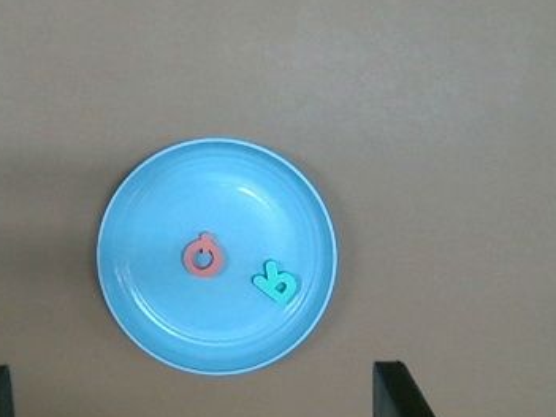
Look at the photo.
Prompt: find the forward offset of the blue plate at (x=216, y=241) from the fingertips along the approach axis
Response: around 352 millimetres

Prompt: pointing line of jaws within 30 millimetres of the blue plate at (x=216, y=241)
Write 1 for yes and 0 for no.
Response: 0

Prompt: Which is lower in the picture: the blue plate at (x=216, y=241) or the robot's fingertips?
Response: the robot's fingertips

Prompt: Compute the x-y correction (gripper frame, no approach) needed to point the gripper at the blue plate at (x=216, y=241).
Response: left: 1 millimetre; down: 60 millimetres

